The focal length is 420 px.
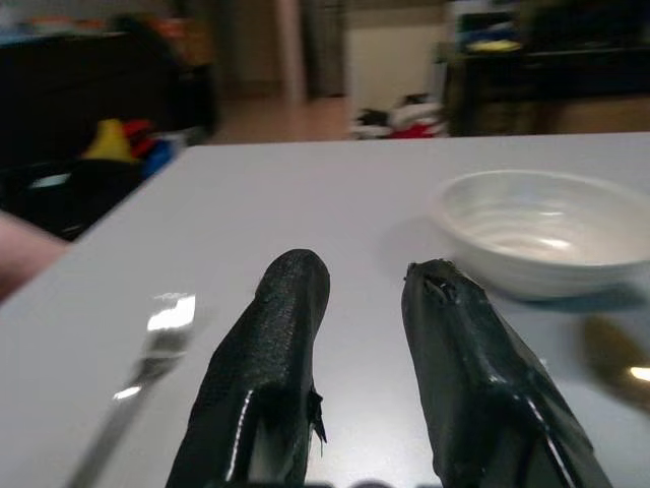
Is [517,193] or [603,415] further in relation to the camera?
[517,193]

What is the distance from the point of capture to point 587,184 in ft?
1.10

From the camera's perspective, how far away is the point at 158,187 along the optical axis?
56.1 cm

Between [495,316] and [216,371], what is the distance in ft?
0.15

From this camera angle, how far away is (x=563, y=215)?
34.5cm

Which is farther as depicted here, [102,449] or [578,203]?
[578,203]

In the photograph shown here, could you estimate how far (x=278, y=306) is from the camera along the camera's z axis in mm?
73

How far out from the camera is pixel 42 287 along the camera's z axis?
0.36 metres

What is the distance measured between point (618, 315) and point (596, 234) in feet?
0.22

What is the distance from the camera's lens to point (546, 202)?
13.90 inches

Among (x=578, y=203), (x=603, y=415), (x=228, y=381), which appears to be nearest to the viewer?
(x=228, y=381)

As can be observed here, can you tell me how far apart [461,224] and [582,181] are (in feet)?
0.34

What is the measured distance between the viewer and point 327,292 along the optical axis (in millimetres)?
102

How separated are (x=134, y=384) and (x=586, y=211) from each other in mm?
356

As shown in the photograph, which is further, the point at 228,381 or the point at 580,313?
the point at 580,313

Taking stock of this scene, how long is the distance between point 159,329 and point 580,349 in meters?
0.28

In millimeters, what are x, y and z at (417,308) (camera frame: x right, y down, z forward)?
(18, 13, 85)

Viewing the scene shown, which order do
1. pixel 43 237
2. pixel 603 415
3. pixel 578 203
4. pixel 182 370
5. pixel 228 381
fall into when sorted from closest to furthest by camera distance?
pixel 228 381
pixel 603 415
pixel 182 370
pixel 578 203
pixel 43 237

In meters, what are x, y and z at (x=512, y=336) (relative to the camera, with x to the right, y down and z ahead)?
(0.030, 0.015, 0.067)

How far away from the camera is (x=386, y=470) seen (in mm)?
203

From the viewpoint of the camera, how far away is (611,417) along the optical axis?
0.718ft

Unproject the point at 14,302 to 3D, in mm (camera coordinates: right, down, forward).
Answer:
(-264, 49, 346)

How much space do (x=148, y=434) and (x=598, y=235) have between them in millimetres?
339
